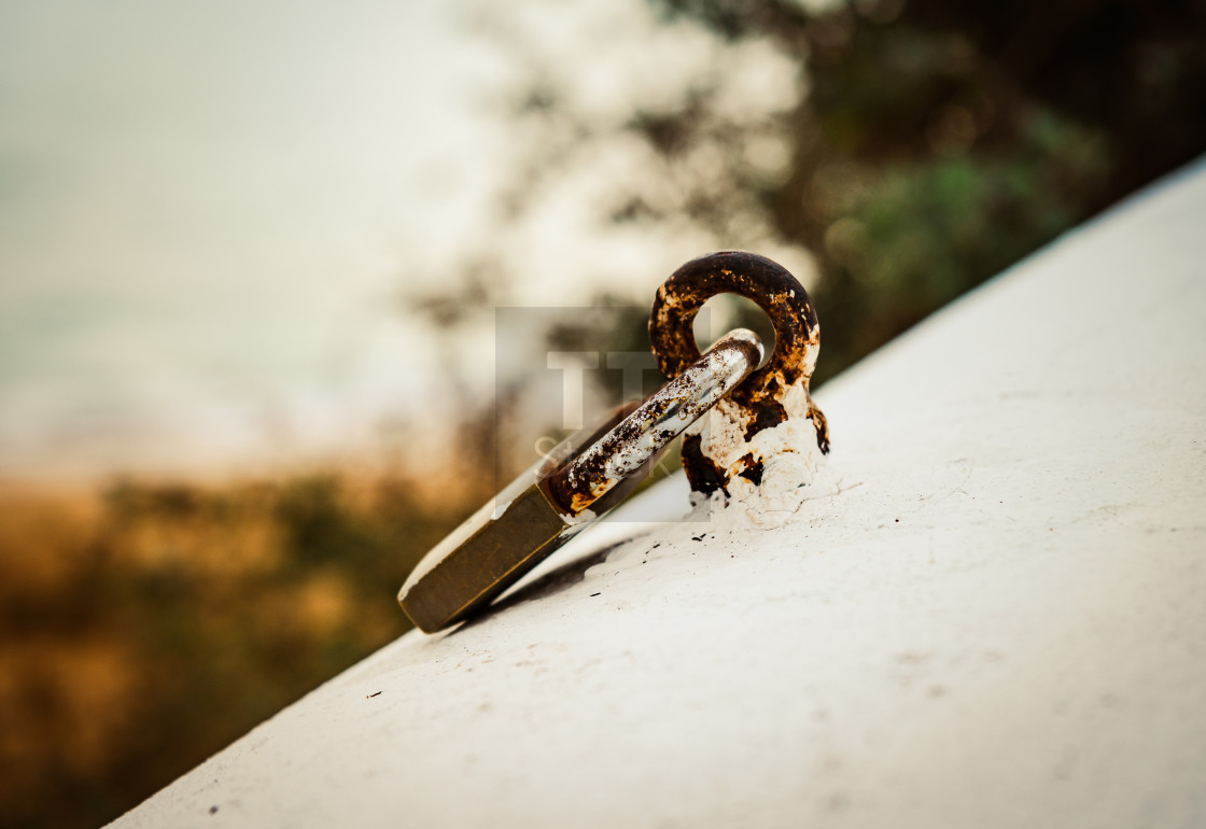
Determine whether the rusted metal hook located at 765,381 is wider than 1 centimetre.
yes
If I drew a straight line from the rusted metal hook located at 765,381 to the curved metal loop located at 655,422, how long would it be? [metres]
0.018
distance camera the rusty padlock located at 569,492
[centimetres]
11.0
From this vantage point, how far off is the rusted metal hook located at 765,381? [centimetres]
11.5
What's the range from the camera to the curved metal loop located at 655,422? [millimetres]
108
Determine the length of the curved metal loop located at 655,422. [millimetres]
34
